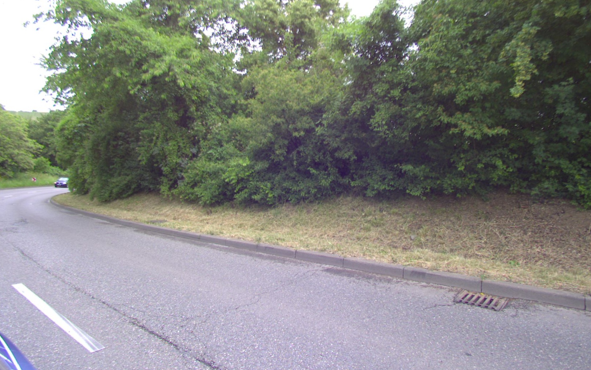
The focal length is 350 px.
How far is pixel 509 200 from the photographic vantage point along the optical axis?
674 cm

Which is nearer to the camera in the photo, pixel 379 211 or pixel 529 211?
pixel 529 211

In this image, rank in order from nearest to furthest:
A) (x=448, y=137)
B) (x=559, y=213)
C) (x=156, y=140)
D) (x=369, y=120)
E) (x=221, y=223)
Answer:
1. (x=559, y=213)
2. (x=448, y=137)
3. (x=369, y=120)
4. (x=221, y=223)
5. (x=156, y=140)

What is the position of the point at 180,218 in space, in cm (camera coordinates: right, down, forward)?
(-388, 109, 1191)

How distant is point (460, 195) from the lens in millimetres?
7105

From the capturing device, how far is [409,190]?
26.4 feet

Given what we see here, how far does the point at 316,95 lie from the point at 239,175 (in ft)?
11.9

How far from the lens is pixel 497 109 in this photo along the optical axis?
6089 millimetres

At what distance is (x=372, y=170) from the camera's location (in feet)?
27.6

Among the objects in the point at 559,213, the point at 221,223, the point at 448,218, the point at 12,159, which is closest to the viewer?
the point at 559,213

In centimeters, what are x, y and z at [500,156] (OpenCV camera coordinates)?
(365, -50, 637)

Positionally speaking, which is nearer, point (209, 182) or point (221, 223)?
point (221, 223)

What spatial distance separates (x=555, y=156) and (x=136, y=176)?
54.0 feet

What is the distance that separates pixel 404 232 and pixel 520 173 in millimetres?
2414

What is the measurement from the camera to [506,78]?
19.6ft

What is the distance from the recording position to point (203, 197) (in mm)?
11446

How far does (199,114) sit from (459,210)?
953 centimetres

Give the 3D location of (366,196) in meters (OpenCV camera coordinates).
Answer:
(1.72, 0.27, 8.61)

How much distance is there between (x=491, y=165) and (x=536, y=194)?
1.04m

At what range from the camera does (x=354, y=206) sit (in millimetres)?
8475

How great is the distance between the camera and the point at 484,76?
5718mm

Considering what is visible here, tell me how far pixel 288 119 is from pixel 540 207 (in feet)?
17.9
